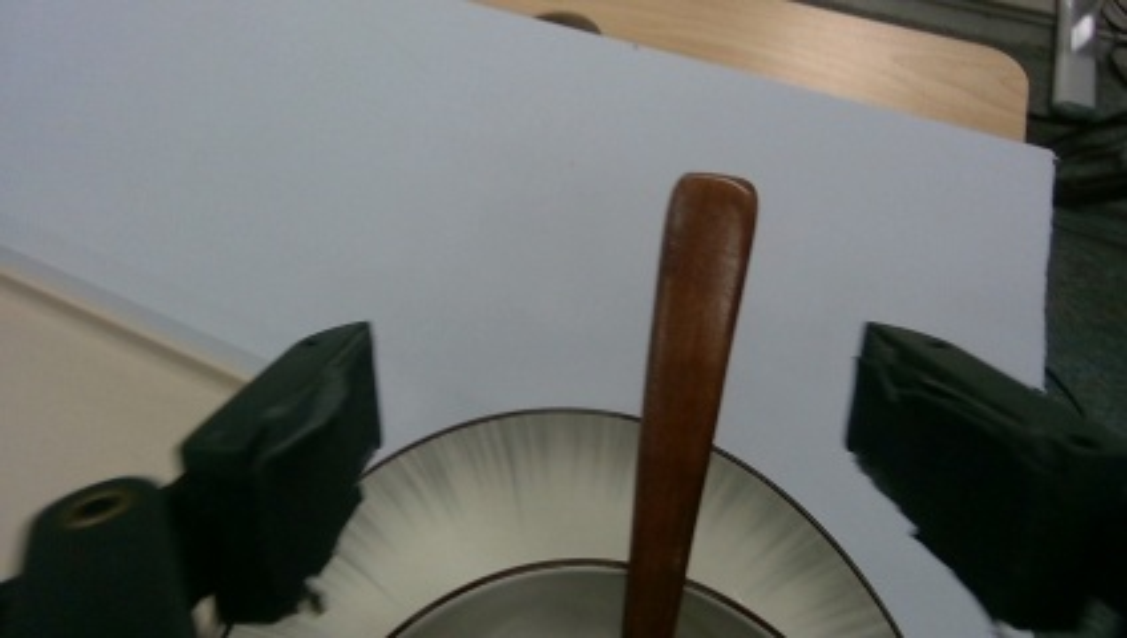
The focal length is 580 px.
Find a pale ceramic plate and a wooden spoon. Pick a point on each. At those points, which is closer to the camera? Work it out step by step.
Pale ceramic plate: at (503, 498), depth ≈ 17.7 cm
Wooden spoon: at (713, 206), depth ≈ 10.3 cm
Compare the depths: 10.3 < 17.7
Closer: wooden spoon
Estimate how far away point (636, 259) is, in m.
0.235
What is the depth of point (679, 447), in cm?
10.3
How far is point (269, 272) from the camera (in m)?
0.233
